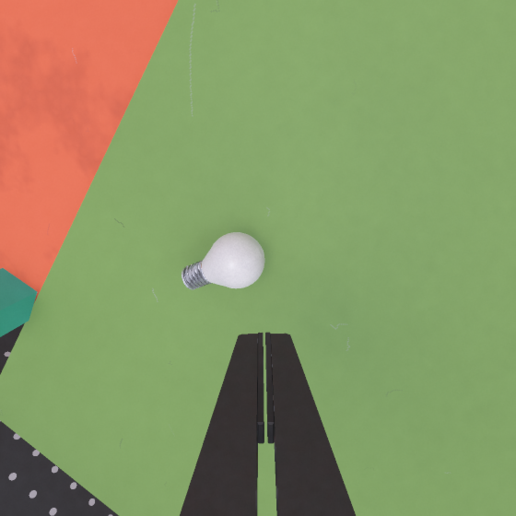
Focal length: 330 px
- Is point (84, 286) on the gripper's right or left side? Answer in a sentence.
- To reach point (84, 286), the hand has to go left.
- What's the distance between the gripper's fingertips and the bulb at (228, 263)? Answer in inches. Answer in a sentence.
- The bulb at (228, 263) lies roughly 2.4in from the fingertips.
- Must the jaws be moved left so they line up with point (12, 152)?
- yes
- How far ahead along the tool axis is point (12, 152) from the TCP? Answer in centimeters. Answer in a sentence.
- Counting only the direction the gripper points, point (12, 152) is ahead of the jaw tips by 13.2cm.
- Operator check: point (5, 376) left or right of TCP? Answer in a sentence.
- Compared with the jaws, point (5, 376) is off to the left.
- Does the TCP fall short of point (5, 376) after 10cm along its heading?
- yes
